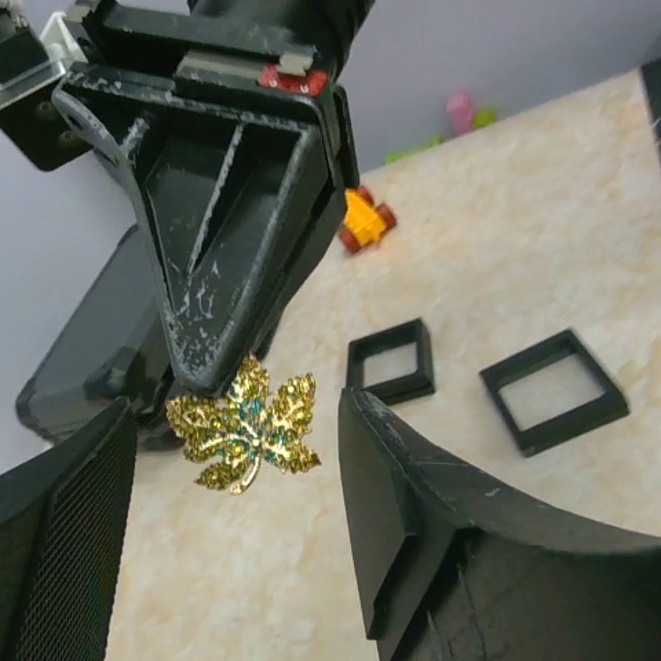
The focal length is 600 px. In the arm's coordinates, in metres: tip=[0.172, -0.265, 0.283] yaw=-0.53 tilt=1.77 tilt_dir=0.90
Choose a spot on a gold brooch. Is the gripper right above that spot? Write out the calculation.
Gold brooch: at (236, 427)
Where the gripper would land: (293, 459)
Gap right in the image ≈ -0.012 m
Gap up in the image ≈ 0.010 m
Image right, in the arm's axes = (cos(yaw), sin(yaw)) = (cos(-0.53), sin(-0.53)) = (0.863, -0.506)
Image up, in the arm's axes = (-sin(yaw), cos(yaw)) = (0.506, 0.863)
Move = gap right × image right + gap up × image up = -0.012 × (0.863, -0.506) + 0.010 × (0.506, 0.863) = (-0.005, 0.015) m
Target = tip + move = (0.172, -0.265) + (-0.005, 0.015) = (0.167, -0.250) m
Length of the move = √((-0.005)² + 0.015²) = 0.016 m
Lined up (within 0.02 m)? 0.016 < 0.02, so yes
